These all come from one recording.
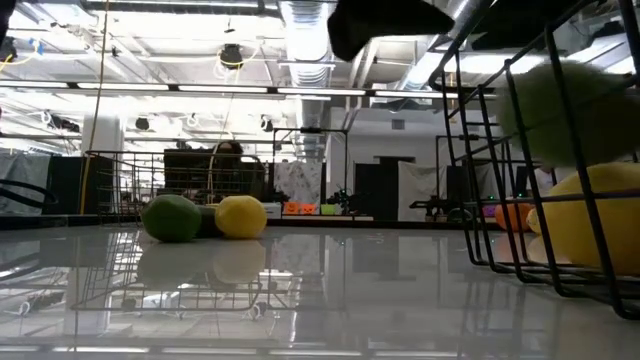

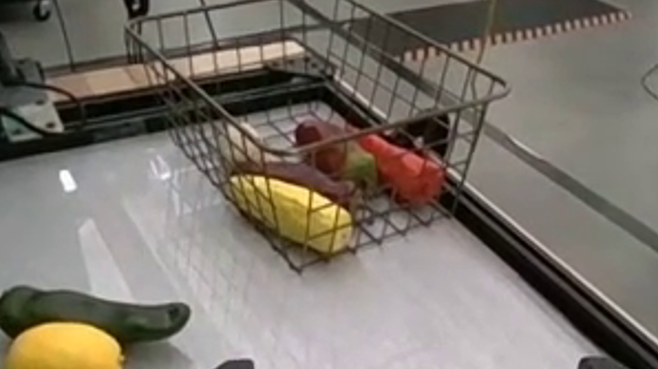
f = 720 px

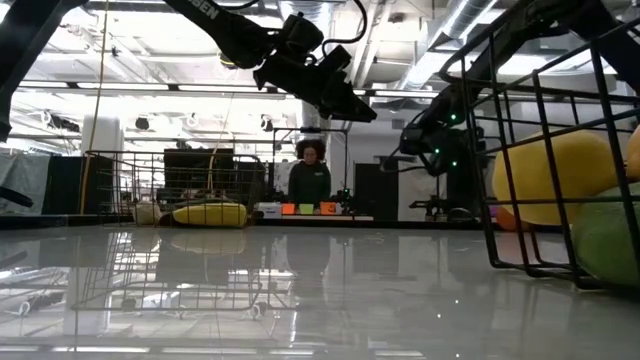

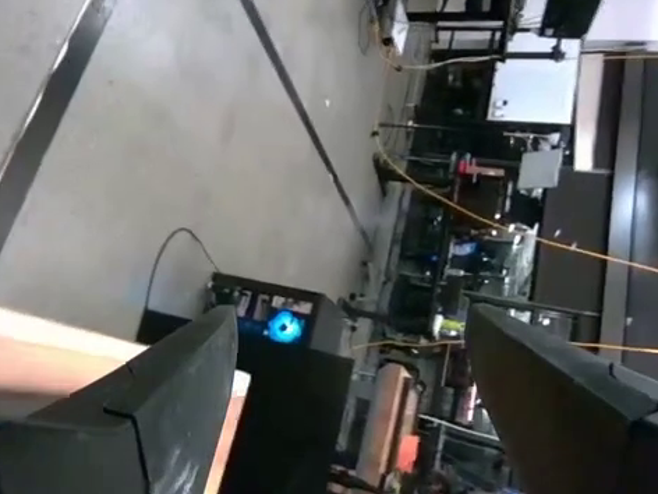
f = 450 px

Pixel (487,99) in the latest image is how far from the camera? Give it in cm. 461.7 cm
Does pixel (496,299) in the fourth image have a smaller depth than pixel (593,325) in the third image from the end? no
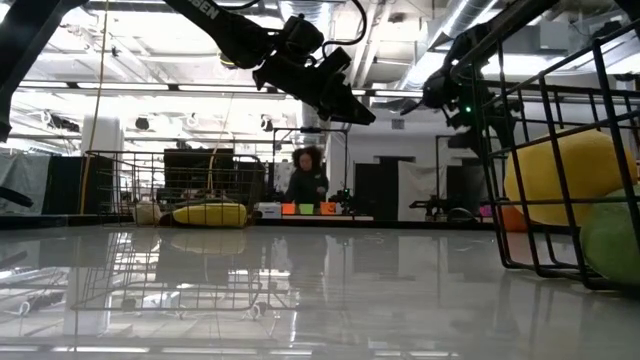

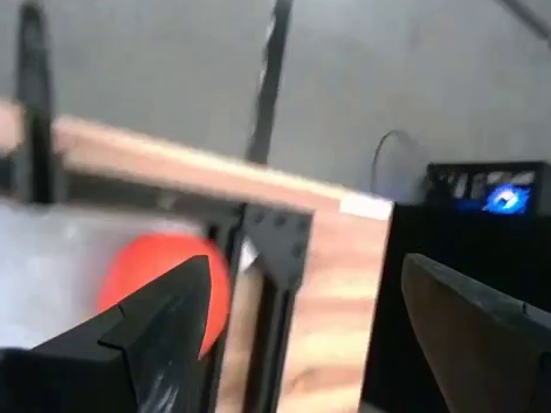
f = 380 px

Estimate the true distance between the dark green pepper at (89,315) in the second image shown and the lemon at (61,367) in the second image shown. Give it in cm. 5.2 cm
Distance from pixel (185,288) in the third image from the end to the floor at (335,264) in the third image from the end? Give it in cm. 176.8 cm
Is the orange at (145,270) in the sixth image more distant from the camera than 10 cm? yes
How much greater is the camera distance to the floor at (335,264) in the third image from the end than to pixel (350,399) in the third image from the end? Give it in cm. 190.3 cm
